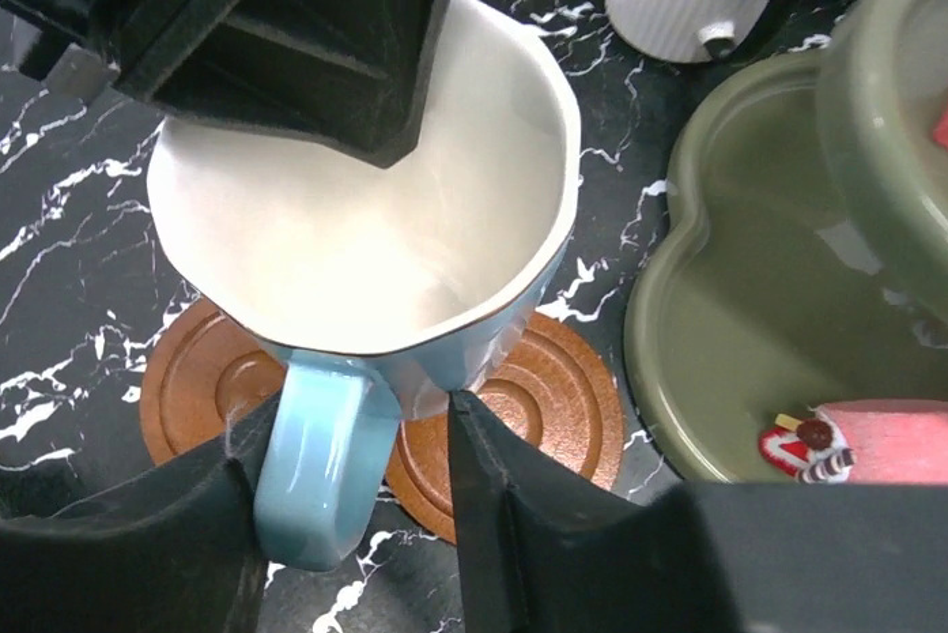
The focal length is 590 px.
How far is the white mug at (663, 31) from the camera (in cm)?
29.1
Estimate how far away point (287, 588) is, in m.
0.254
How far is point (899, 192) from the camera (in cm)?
14.0
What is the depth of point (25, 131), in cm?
33.5
